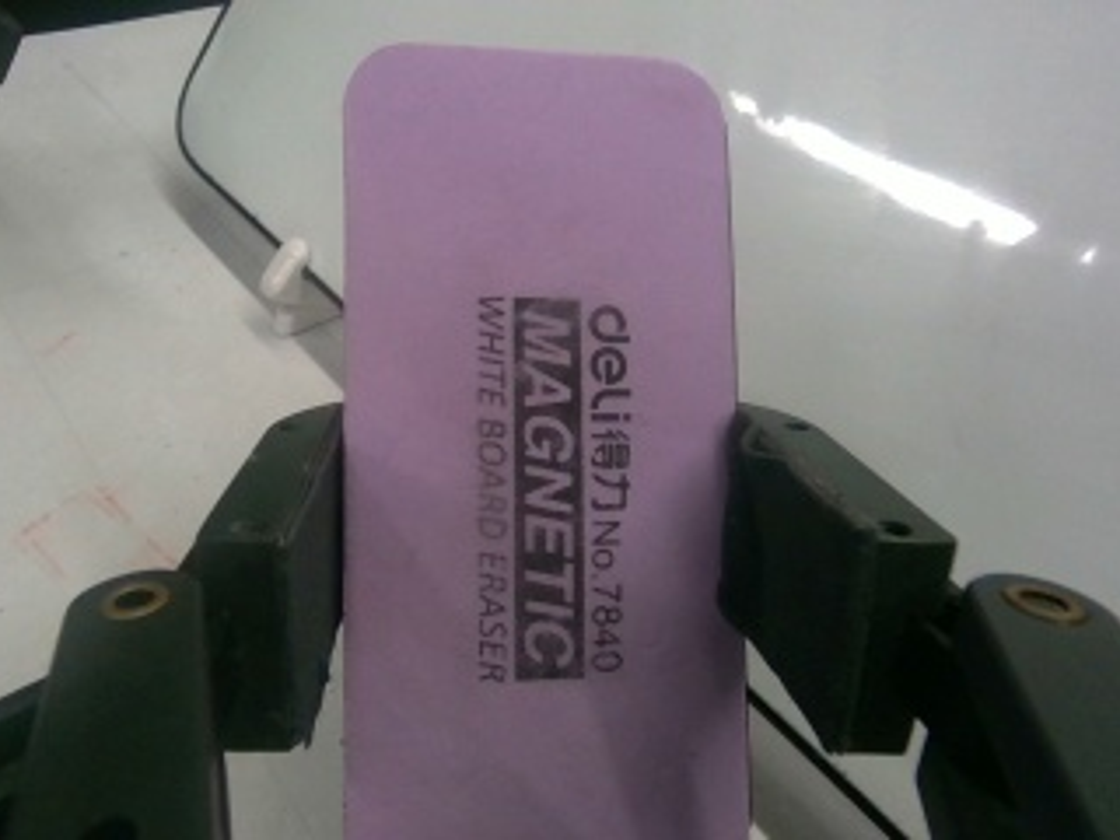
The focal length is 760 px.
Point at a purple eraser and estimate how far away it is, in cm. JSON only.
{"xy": [547, 712], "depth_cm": 8.7}
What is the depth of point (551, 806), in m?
0.086
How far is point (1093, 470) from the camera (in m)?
0.137
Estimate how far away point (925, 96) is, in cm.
16.1
